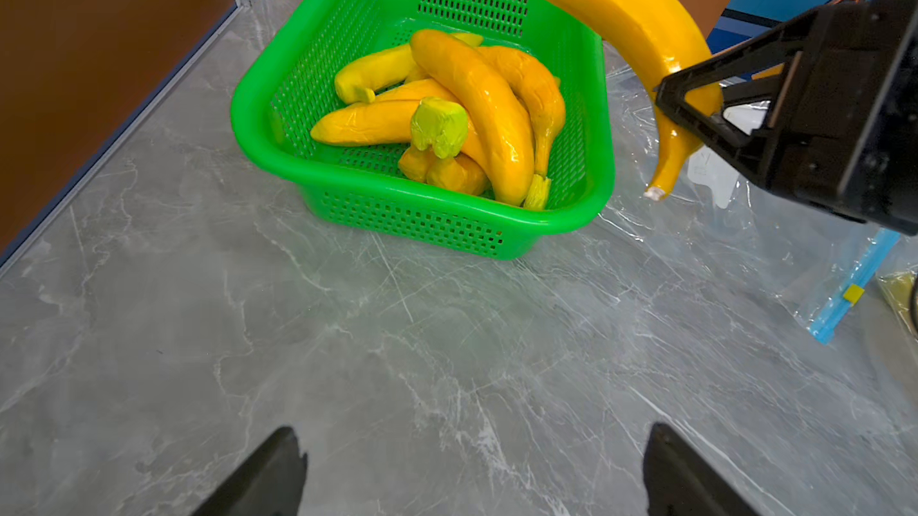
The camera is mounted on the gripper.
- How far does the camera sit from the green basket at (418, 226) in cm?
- 32.1 cm.
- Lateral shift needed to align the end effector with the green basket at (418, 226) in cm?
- Left by 4.3 cm.
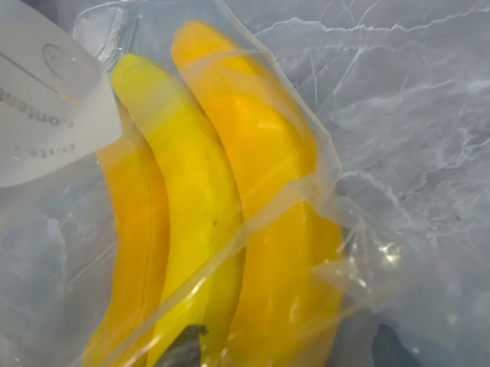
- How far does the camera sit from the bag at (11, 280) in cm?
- 18.8 cm.
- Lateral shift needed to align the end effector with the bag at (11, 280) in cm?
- Left by 17.7 cm.
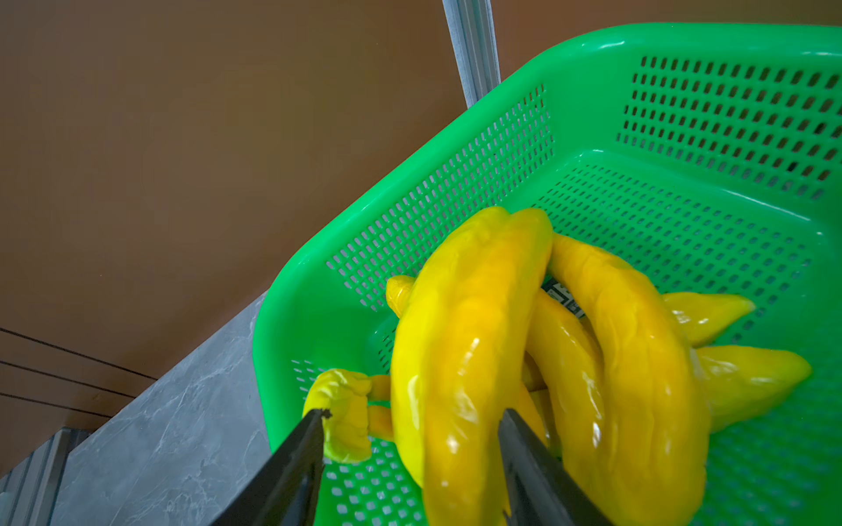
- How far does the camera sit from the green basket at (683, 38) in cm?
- 20.9 cm.
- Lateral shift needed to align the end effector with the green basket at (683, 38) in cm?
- Right by 19.2 cm.
